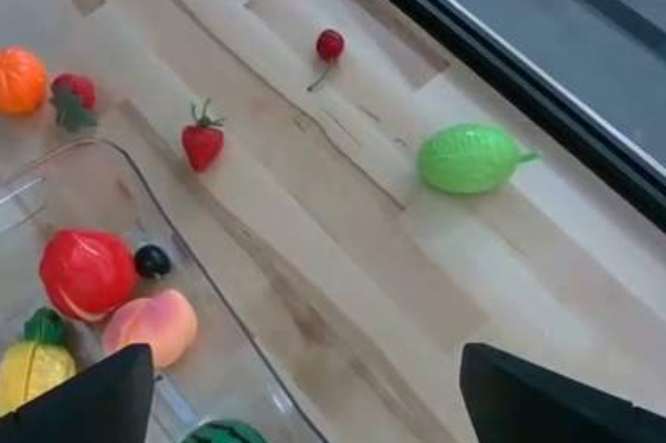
Work out how far left or right the small dark berry at <150, 261> is from the claw. -> Left: 9.7 centimetres.
Compute the distance along the gripper's forward axis from the finger tips to the small dark berry at <150, 261>. -> 24.9 centimetres.
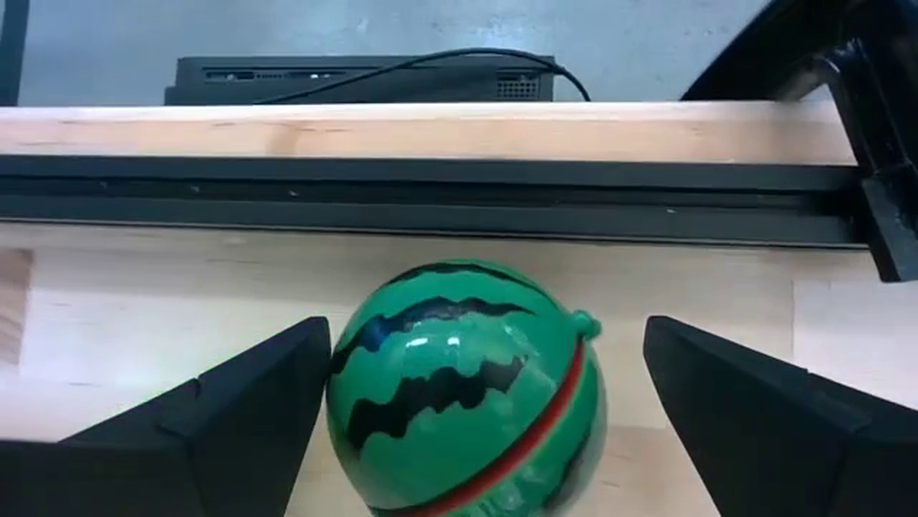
Work out how far left or right the striped green watermelon ball at <466, 388> is from the claw. -> Left: 0.9 centimetres.
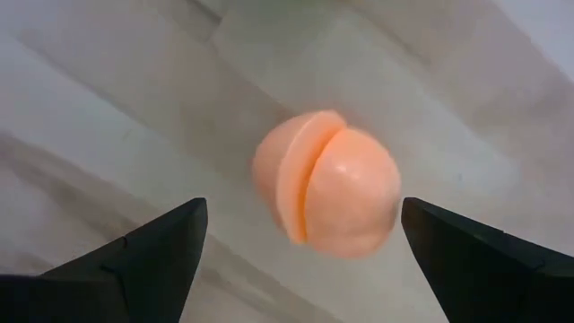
Work out how far left or right the orange peach-like fruit at <327, 183> is from the claw. -> Right: 0.4 centimetres.
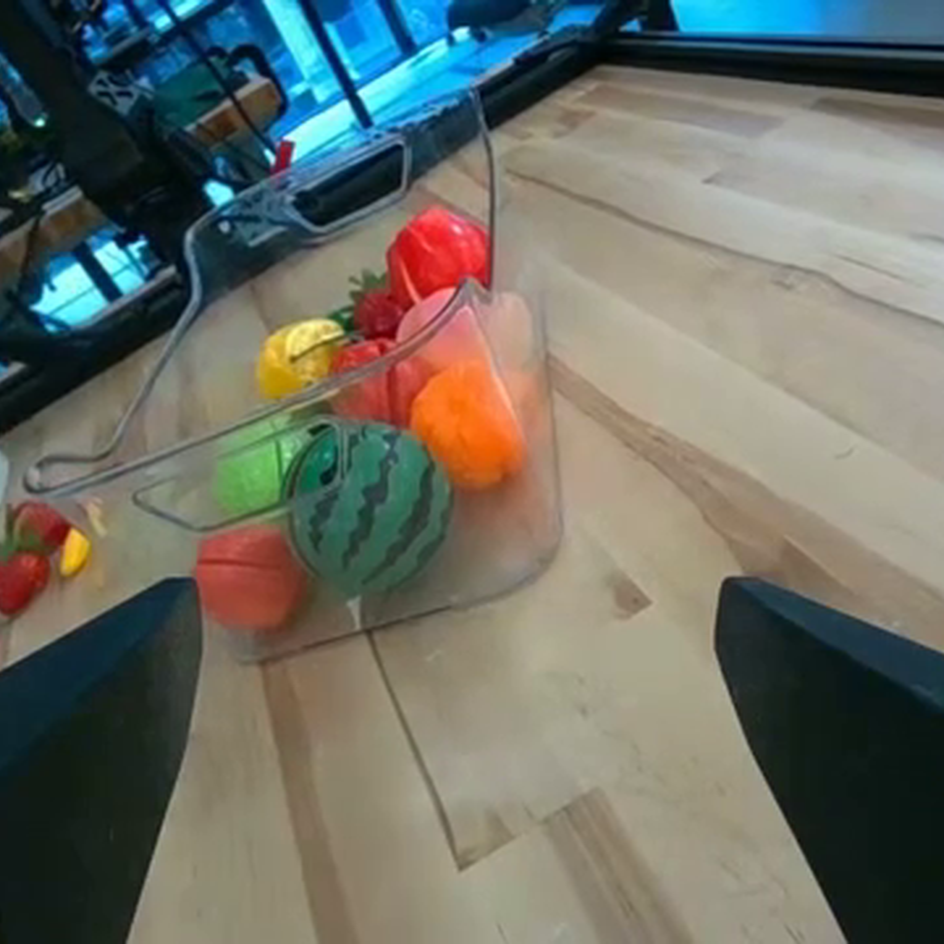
Work out how far left or right the striped dark green ball is from the claw. -> Left: 2.5 centimetres.
